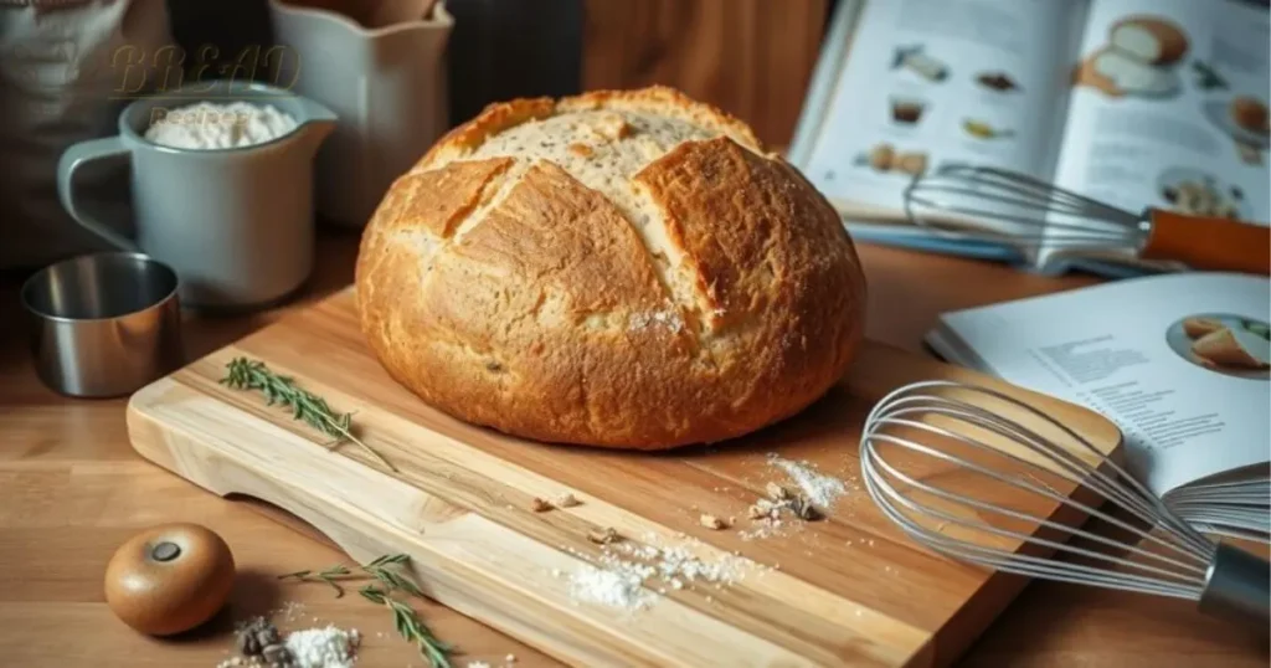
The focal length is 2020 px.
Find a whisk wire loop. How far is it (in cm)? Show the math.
Position in the image: (1020, 469)
Edge pixels: (865, 424), (1209, 571)
Size in the image = sqrt((1209 - 865)**2 + (571 - 424)**2) = 374 px
Physical size ~ 15.4 cm
Depth = focal length * physical size / size in the image = 2020 * 15.4 / 374 = 83.2 cm
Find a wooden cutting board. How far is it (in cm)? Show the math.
Position in the image: (632, 496)
Edge pixels: (128, 419), (1013, 595)
Size in the image = sqrt((1013 - 128)**2 + (595 - 419)**2) = 902 px
Physical size ~ 36.5 cm
Depth = focal length * physical size / size in the image = 2020 * 36.5 / 902 = 81.7 cm
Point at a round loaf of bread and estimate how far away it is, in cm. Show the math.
Position in the image: (612, 275)
Edge pixels: (360, 256), (863, 294)
Size in the image = sqrt((863 - 360)**2 + (294 - 256)**2) = 504 px
Physical size ~ 21.3 cm
Depth = focal length * physical size / size in the image = 2020 * 21.3 / 504 = 85.4 cm
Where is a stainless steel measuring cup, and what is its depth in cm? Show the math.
Position in the image: (103, 323)
Edge pixels: (32, 333), (179, 312)
Size in the image = sqrt((179 - 32)**2 + (333 - 312)**2) = 148 px
Physical size ~ 6.8 cm
Depth = focal length * physical size / size in the image = 2020 * 6.8 / 148 = 92.8 cm
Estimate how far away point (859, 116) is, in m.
1.175
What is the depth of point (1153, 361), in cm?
95.5
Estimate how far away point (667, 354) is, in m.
0.832
